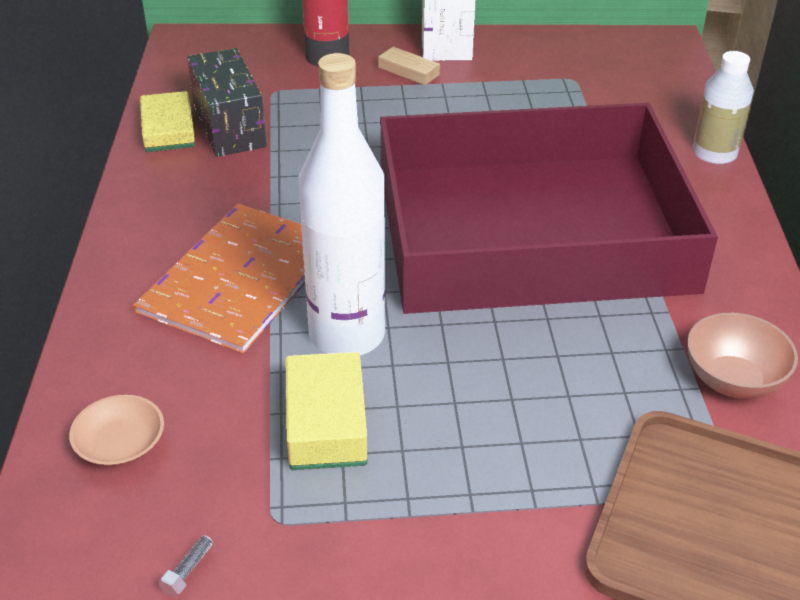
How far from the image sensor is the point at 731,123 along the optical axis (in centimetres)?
129.6

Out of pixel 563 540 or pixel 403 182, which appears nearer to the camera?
pixel 563 540

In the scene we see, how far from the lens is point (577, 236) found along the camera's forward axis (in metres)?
1.22

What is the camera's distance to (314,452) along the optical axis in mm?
960

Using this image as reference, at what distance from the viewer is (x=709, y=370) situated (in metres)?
1.06

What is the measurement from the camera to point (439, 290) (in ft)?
3.64

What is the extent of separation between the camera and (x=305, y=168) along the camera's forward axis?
3.178 ft

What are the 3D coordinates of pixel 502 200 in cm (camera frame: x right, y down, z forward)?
(11.7, -11.4, 126.7)

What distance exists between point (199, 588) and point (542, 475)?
1.008ft

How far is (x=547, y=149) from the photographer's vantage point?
1.31 meters

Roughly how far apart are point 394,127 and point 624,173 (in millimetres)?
278

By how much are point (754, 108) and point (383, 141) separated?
72.7 centimetres

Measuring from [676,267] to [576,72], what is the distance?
46.0cm

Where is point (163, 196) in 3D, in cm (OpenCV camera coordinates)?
(-27.3, -11.9, 127.9)

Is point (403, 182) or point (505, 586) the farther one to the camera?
point (403, 182)

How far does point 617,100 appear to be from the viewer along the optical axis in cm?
143.9

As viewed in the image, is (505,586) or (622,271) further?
(622,271)
